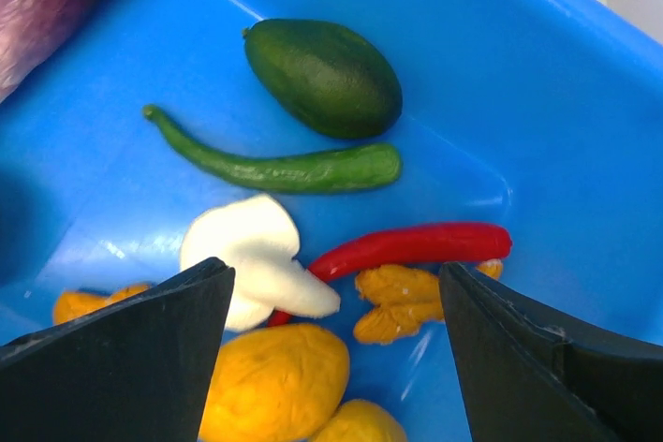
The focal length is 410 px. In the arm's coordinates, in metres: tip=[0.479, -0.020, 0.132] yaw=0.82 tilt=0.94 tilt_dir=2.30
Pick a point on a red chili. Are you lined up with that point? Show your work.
Red chili: pixel (450, 241)
Going straight down, the gripper lands at: (317, 254)
Error right in the picture: about 0.079 m
Error up in the picture: about 0.008 m
Picture right, in the arm's axes = (cos(yaw), sin(yaw)) = (cos(0.82), sin(0.82)) = (0.682, 0.731)
Picture up, in the arm's axes = (-sin(yaw), cos(yaw)) = (-0.731, 0.682)
Move = error right * picture right + error up * picture up = 0.079 * (0.682, 0.731) + 0.008 * (-0.731, 0.682) = (0.048, 0.063) m
Target = tip + move = (0.479, -0.020) + (0.048, 0.063) = (0.527, 0.043) m
Length of the move = sqrt(0.048^2 + 0.063^2) = 0.079 m
Lined up (within 0.02 m)? 0.079 >= 0.02, so no
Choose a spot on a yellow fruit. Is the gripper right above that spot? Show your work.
Yellow fruit: pixel (282, 366)
Going straight down, the gripper lands at: (317, 254)
Error right in the picture: about -0.020 m
Error up in the picture: about -0.055 m
Picture right, in the arm's axes = (cos(yaw), sin(yaw)) = (cos(0.82), sin(0.82)) = (0.682, 0.731)
Picture up, in the arm's axes = (-sin(yaw), cos(yaw)) = (-0.731, 0.682)
Move = error right * picture right + error up * picture up = -0.020 * (0.682, 0.731) + (-0.055) * (-0.731, 0.682) = (0.027, -0.052) m
Target = tip + move = (0.479, -0.020) + (0.027, -0.052) = (0.506, -0.072) m
Length of the move = sqrt(0.027^2 + (-0.052)^2) = 0.059 m
Lined up (within 0.02 m)? 0.059 >= 0.02, so no
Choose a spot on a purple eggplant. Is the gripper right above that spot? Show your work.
Purple eggplant: pixel (22, 22)
Going straight down, the gripper lands at: (317, 254)
Error right in the picture: about -0.160 m
Error up in the picture: about 0.124 m
Picture right, in the arm's axes = (cos(yaw), sin(yaw)) = (cos(0.82), sin(0.82)) = (0.682, 0.731)
Picture up, in the arm's axes = (-sin(yaw), cos(yaw)) = (-0.731, 0.682)
Move = error right * picture right + error up * picture up = -0.160 * (0.682, 0.731) + 0.124 * (-0.731, 0.682) = (-0.200, -0.032) m
Target = tip + move = (0.479, -0.020) + (-0.200, -0.032) = (0.279, -0.052) m
Length of the move = sqrt((-0.200)^2 + (-0.032)^2) = 0.203 m
Lined up (within 0.02 m)? 0.203 >= 0.02, so no
